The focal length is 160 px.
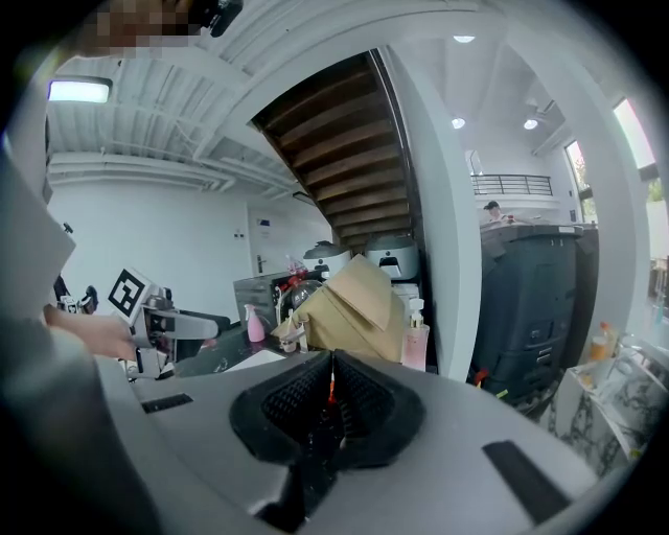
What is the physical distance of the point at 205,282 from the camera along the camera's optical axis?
192.5 centimetres

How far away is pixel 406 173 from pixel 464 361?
182.2cm

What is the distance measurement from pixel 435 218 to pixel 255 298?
1.441 m

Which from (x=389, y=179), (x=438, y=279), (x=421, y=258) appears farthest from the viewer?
(x=421, y=258)

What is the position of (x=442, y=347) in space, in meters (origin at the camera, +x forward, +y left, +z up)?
(0.832, -0.687, -0.489)

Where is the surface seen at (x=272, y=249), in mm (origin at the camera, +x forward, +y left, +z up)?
(3018, 1255, 434)

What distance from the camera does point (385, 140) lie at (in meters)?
1.305

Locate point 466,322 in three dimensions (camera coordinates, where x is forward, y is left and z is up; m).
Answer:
(0.537, -0.561, -0.219)

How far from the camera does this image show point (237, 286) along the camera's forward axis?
1.152m

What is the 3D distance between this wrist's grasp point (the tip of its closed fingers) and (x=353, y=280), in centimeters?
53.2

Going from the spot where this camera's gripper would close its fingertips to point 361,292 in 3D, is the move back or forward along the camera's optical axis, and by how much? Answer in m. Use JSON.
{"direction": "forward", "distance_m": 0.484}

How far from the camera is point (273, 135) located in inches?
54.02

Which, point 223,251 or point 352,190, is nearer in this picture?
point 352,190

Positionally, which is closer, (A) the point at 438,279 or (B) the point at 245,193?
(A) the point at 438,279

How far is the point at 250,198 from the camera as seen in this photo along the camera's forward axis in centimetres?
257.7

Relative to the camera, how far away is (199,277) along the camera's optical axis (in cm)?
185.0

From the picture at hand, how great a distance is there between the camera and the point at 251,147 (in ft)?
4.909

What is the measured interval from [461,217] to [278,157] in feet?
7.452

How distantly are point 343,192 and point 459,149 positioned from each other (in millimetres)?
1597

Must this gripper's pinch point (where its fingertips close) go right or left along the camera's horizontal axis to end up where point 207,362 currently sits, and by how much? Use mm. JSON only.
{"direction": "left", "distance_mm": 558}

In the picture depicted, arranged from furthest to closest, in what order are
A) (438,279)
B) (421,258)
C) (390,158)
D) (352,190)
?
(421,258) → (352,190) → (390,158) → (438,279)

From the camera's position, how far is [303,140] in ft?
4.607

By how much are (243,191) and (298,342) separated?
9.546ft

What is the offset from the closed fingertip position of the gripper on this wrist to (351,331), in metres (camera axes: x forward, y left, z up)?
(0.446, -0.069, -0.170)

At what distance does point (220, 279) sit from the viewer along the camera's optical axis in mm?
2124

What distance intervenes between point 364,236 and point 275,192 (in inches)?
75.95

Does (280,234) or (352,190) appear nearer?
(352,190)
